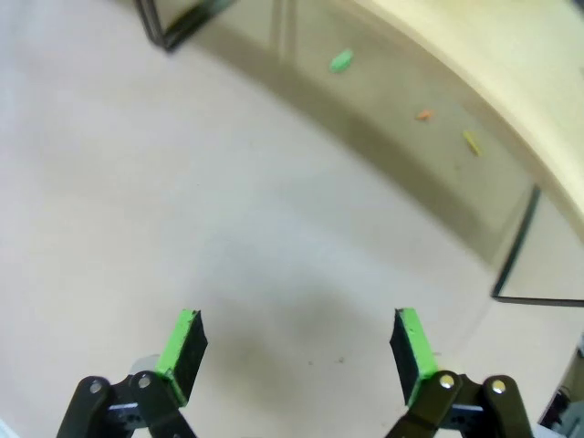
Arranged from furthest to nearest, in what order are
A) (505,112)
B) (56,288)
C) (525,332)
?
1. (525,332)
2. (56,288)
3. (505,112)

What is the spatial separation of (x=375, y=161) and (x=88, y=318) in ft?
0.941

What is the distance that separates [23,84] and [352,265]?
0.391 m

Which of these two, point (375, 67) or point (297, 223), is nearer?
point (297, 223)

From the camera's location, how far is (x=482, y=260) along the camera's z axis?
28.4 cm

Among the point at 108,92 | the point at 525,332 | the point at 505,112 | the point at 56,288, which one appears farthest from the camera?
the point at 525,332

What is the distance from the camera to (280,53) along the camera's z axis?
0.925ft

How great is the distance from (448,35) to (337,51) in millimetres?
191

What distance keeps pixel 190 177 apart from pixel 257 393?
0.615ft

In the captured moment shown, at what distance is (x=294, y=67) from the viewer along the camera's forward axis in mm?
282

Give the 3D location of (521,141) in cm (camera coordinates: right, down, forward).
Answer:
(10.5, -3.8, 12.2)

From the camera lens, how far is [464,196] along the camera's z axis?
0.289m

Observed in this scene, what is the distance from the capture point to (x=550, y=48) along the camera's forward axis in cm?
13.3

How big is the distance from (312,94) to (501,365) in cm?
33.2

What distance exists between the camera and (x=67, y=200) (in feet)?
0.807

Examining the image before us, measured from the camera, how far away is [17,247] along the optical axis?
235 mm

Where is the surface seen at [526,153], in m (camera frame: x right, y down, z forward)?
(0.110, -0.034, 0.125)

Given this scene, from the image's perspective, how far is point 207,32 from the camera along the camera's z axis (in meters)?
0.277

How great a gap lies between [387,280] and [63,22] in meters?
0.444

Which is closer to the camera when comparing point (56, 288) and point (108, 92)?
point (56, 288)

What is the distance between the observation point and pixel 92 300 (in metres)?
0.240

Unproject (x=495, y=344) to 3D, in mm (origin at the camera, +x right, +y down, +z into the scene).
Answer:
(208, 121, 276)

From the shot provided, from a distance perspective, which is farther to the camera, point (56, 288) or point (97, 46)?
point (97, 46)
